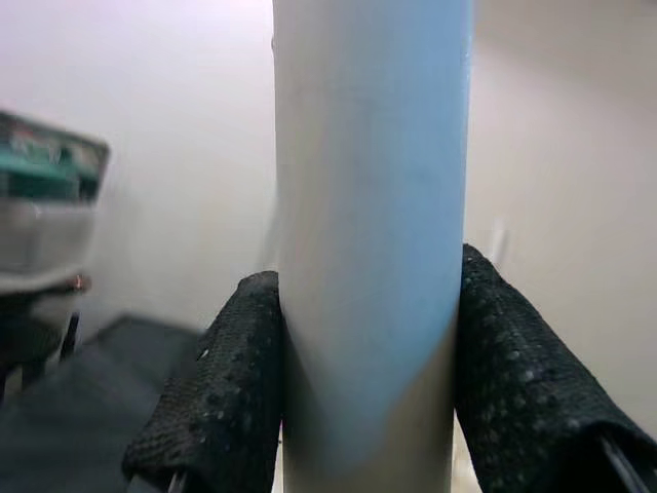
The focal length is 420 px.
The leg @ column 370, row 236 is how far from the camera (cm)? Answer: 6.5 cm.
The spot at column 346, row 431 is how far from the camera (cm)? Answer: 7.1 cm.
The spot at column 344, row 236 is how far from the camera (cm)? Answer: 6.5 cm.
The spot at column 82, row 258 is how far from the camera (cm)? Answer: 85.4 cm.
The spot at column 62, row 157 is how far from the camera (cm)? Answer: 84.3 cm.
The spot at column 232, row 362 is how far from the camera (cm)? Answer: 6.1 cm.
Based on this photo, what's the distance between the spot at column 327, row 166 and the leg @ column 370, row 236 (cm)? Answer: 1.3 cm.
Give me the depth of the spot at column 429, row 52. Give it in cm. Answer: 6.3 cm.
